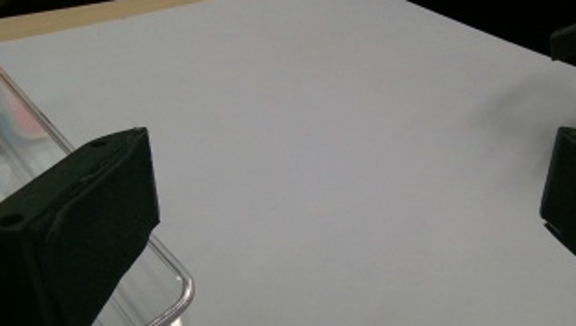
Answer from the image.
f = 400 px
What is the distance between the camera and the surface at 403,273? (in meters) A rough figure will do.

Close to 0.23 m.

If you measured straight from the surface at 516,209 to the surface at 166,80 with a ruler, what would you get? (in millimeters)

approx 302 mm

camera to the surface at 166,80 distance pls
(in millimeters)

Roughly 355 mm.

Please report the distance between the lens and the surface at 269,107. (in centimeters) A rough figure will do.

About 34 cm.

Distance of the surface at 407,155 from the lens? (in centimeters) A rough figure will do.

31 cm or so.

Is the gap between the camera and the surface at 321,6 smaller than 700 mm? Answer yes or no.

yes

